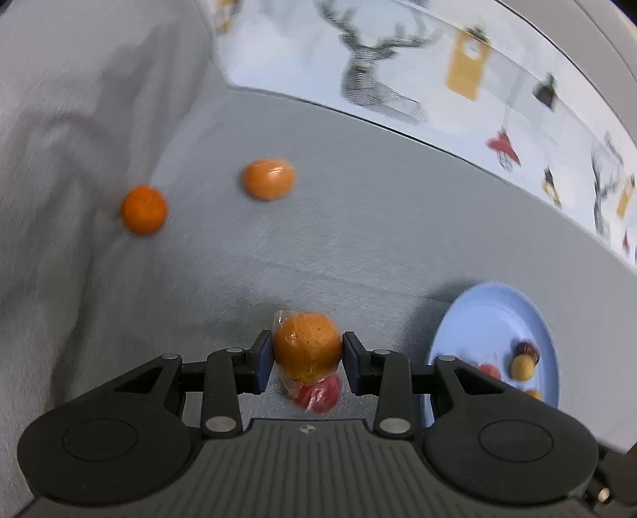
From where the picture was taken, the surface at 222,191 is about 23 cm away.
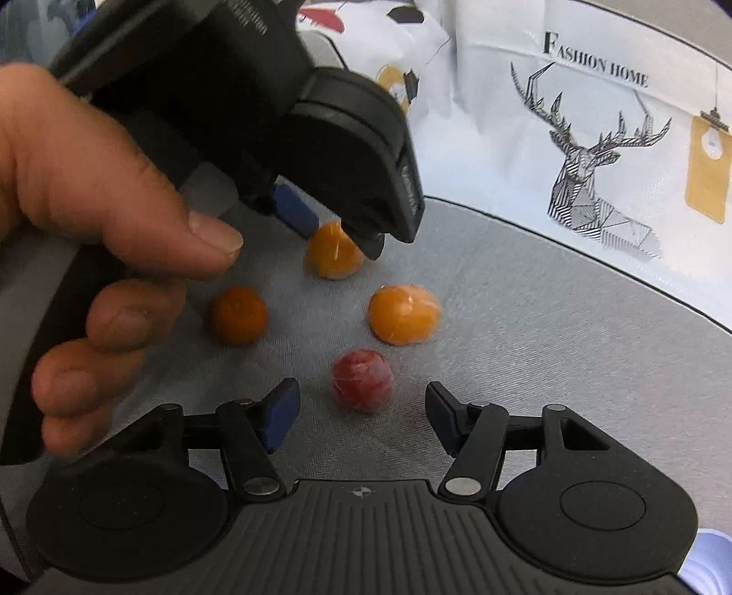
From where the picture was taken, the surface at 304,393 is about 19 cm away.
